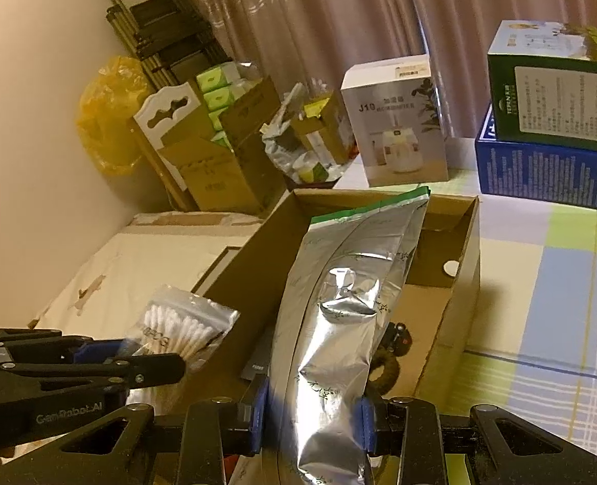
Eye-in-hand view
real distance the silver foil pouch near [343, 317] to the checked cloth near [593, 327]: 35.4 centimeters
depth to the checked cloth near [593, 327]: 30.7 centimeters
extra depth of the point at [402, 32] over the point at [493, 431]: 124.5 centimeters
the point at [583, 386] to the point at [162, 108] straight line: 152.4 centimeters
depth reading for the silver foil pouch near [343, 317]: 12.3 centimeters
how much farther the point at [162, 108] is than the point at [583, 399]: 112.2 centimeters
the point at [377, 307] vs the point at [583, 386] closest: the point at [377, 307]
